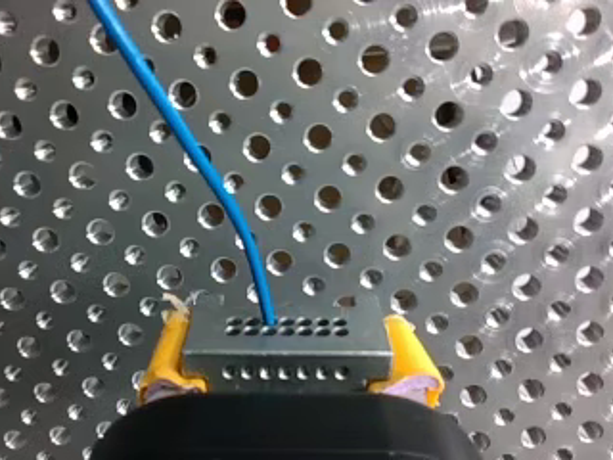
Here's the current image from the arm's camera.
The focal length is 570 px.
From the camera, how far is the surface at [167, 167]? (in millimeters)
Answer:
189
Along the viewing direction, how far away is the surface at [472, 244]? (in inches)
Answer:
7.6
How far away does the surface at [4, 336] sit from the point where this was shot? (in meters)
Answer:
0.212
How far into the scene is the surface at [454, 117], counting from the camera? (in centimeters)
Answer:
18.6
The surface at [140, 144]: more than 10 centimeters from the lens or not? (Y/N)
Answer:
Y
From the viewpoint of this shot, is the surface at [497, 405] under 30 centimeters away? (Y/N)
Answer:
Y
